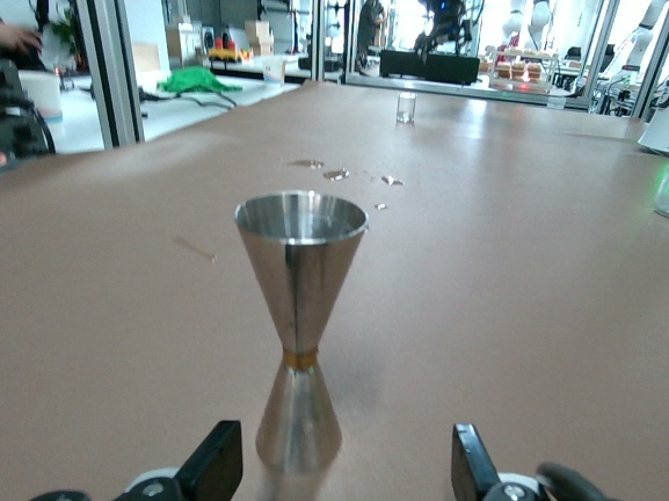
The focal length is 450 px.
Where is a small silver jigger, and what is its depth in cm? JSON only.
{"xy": [297, 277], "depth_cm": 15.1}
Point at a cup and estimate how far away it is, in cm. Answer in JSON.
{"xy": [406, 103], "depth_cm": 113.5}
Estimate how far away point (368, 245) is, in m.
0.432
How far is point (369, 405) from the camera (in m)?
0.246
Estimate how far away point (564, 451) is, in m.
0.229
